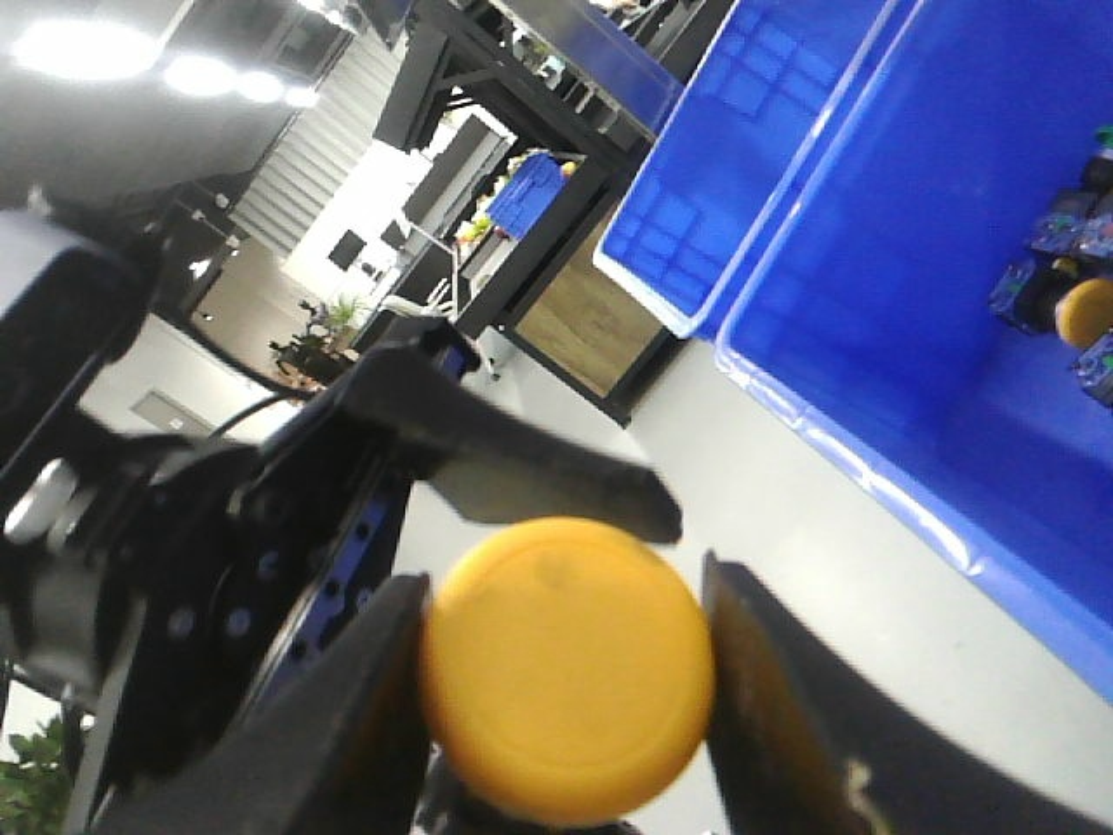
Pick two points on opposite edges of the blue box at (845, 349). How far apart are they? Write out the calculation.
Actual size ≈ 19.6 cm
Endpoints: (719, 349), (1070, 349)
Size in the image = 1070 - 719 = 351 px
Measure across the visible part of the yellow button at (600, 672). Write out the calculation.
Actual size ≈ 3.5 cm
Endpoints: (421, 672), (712, 672)
Size in the image = 712 - 421 = 291 px
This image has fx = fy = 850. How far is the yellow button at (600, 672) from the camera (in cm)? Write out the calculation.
Distance from the camera = focal length · actual size / size in the image = 850 · 3.5 / 291 = 10.2 cm
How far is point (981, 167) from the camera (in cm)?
50.9
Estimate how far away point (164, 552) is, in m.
0.176
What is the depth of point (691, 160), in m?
0.949
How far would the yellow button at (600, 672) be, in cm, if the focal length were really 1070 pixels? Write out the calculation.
Distance from the camera = focal length · actual size / size in the image = 1070 · 3.5 / 291 = 12.9 cm
